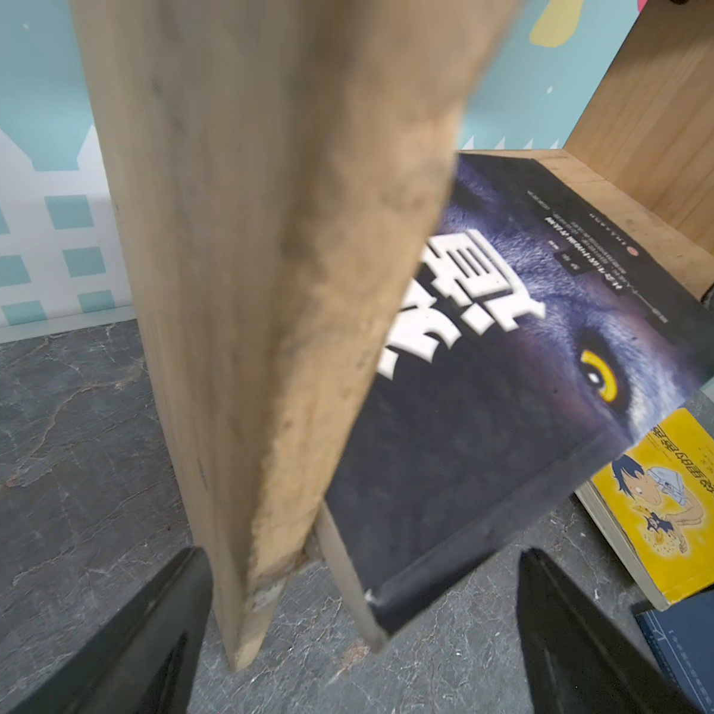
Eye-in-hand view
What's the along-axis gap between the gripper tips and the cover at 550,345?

6.4 centimetres.

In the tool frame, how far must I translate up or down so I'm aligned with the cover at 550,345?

2.4 centimetres up.

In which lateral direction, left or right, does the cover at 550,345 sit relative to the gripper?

Right.

